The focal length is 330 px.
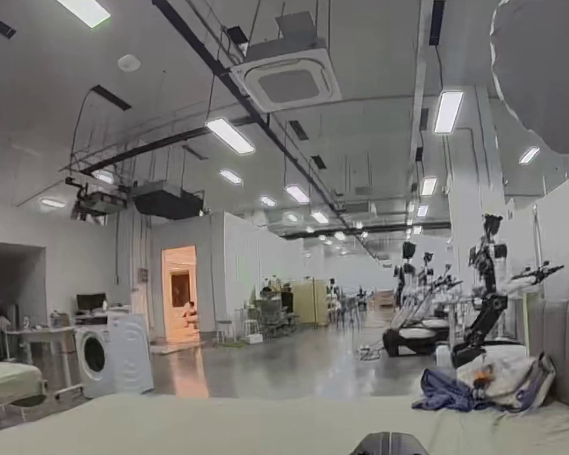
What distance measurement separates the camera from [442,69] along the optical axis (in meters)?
5.575

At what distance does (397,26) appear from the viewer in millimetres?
4710

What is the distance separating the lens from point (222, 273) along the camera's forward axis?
24.999 ft

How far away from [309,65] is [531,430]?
369.6 centimetres

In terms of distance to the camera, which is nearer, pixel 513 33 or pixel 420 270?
pixel 513 33

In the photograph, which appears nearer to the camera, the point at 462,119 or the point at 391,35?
the point at 391,35

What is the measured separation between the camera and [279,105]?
13.904 ft

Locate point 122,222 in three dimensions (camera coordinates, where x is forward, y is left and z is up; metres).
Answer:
(8.208, 4.198, 0.302)

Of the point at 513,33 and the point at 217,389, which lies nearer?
the point at 513,33

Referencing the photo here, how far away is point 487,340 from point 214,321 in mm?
6234

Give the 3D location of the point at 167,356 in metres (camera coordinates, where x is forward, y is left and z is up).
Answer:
(5.754, 2.299, -2.220)

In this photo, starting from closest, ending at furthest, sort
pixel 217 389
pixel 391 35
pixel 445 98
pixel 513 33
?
pixel 513 33 → pixel 217 389 → pixel 445 98 → pixel 391 35

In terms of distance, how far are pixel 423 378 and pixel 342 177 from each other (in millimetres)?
8247

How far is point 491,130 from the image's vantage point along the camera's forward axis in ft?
19.463

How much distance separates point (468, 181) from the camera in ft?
19.668

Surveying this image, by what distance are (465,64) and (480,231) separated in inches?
130.83

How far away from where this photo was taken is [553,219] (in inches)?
98.12

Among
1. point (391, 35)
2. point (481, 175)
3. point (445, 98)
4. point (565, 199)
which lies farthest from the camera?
point (481, 175)

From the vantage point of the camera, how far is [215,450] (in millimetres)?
783

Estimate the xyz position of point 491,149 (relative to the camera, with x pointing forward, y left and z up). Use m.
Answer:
(5.877, -4.070, 1.819)

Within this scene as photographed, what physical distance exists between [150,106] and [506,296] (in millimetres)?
7390

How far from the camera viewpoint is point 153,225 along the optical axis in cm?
872.7

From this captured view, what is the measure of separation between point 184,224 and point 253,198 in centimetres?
197.4
